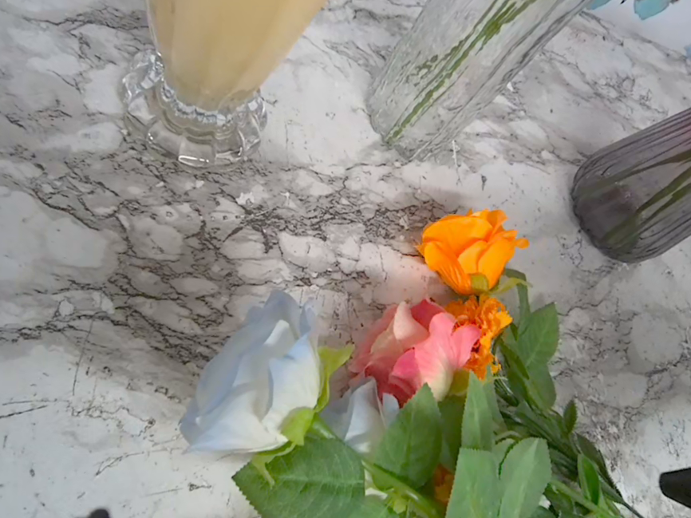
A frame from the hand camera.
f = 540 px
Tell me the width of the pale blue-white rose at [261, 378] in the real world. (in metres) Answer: roughly 0.038 m
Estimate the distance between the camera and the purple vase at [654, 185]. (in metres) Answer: roughly 0.418 m
